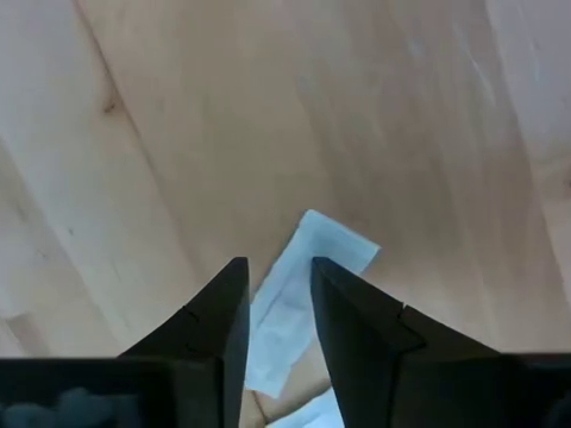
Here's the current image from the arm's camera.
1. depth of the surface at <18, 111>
Close to 107 millimeters.
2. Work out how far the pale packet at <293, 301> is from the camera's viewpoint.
Depth: 113 millimeters.
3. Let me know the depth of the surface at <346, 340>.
Its depth is about 80 millimeters.
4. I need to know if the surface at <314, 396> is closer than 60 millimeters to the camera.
no
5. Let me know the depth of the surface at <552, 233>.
It's about 97 millimeters away.
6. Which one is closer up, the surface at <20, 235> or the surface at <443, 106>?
It looks like the surface at <443, 106> is nearer.
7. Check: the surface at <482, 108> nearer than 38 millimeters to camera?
no
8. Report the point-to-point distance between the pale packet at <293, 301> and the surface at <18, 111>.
Close to 99 millimeters.
